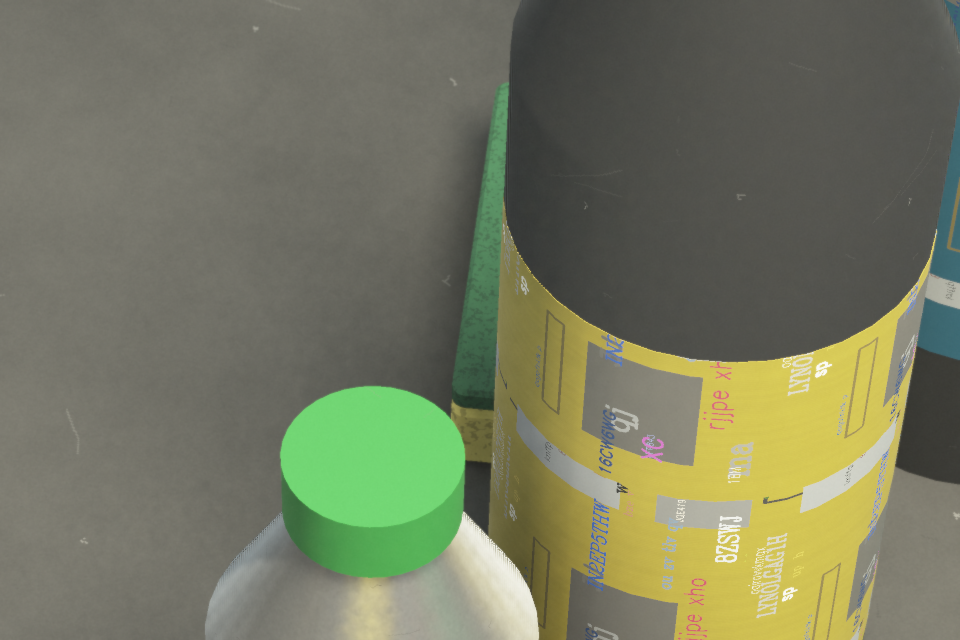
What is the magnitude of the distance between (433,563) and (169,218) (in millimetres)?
257

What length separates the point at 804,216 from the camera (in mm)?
550

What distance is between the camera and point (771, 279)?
1.837 feet

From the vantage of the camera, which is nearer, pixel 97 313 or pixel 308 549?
pixel 308 549

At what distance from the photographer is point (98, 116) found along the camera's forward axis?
0.82 metres

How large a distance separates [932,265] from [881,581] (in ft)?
0.24

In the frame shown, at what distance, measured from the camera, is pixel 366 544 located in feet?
1.80

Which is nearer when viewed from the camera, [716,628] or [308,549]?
[308,549]

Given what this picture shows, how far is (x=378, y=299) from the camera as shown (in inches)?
30.97

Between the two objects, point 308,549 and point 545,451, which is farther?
point 545,451

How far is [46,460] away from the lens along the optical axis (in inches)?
29.58

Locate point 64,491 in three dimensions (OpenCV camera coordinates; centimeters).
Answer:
(-9.1, 3.7, 74.6)

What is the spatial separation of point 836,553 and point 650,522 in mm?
40

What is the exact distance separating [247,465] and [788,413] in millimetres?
196

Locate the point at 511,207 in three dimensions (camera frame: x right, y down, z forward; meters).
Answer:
(0.005, -0.019, 0.589)

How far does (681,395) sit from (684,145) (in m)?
0.06

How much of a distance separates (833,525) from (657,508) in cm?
3.6

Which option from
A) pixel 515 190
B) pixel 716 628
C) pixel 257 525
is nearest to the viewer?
pixel 515 190

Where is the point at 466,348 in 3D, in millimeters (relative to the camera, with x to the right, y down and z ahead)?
(-3, 6, 744)

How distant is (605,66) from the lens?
1.797 ft

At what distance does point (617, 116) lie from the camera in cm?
54.8

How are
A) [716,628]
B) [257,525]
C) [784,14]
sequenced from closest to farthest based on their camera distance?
[784,14] → [716,628] → [257,525]

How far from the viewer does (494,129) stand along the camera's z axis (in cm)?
79.1
